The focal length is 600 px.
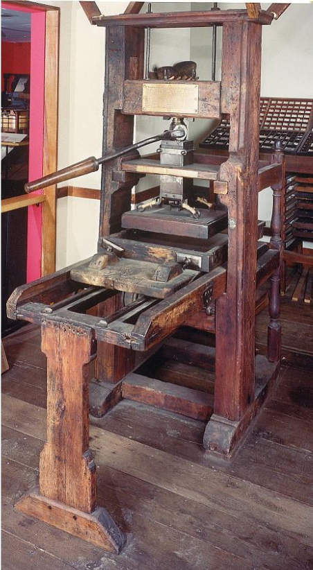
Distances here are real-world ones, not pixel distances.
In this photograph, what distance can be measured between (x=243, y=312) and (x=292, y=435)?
0.69m

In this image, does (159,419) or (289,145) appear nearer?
(159,419)

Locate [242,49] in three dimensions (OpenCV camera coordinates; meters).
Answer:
(0.34, -0.93, 2.38)

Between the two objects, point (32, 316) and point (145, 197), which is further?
point (145, 197)

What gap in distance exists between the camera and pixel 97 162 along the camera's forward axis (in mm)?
2613

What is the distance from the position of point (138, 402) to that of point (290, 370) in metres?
0.99

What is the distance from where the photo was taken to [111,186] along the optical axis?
2859 mm

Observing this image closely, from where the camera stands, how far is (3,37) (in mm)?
6824

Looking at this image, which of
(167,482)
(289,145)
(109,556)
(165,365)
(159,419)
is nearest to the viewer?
(109,556)

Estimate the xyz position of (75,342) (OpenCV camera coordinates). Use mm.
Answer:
(-277, 198, 2061)

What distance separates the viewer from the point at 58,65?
3.84 metres

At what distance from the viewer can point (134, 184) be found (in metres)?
2.97

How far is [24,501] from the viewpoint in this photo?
229 centimetres

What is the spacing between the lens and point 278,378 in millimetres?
3445

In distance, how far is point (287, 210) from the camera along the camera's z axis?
516cm

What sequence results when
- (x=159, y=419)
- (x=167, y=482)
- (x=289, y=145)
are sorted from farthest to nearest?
(x=289, y=145), (x=159, y=419), (x=167, y=482)

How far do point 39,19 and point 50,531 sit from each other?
302 cm

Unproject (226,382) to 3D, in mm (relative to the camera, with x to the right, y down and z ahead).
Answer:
(319, 446, 2756)

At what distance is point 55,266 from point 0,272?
0.65 metres

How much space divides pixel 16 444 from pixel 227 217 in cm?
141

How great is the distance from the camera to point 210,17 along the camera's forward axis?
7.89ft

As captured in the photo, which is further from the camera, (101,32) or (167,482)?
(101,32)

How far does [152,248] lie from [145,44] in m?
1.95
